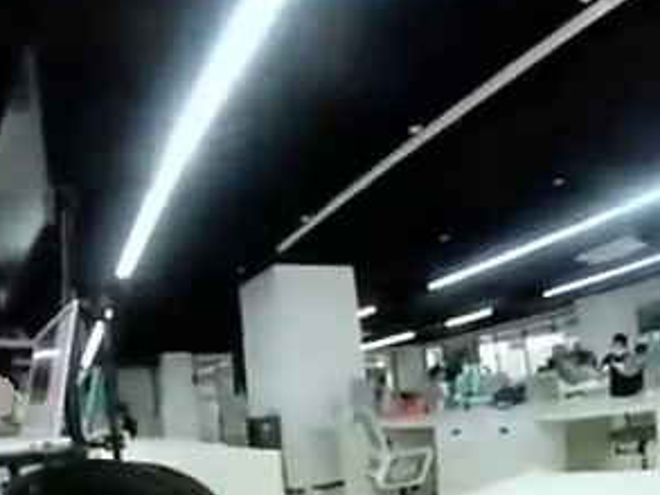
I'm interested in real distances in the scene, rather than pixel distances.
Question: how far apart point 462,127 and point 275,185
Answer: 1.56 m

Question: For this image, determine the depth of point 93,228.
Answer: 3.79 m

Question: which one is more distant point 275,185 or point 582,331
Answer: Point 582,331

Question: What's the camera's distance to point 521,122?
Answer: 3.27 m

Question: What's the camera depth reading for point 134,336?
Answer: 5.17 m

